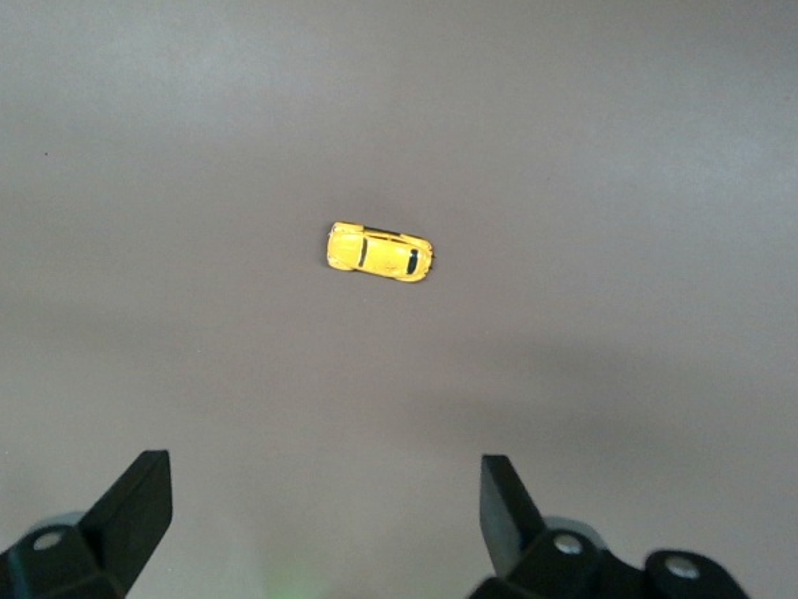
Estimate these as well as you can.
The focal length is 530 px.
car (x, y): column 379, row 251
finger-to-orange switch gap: not in this picture
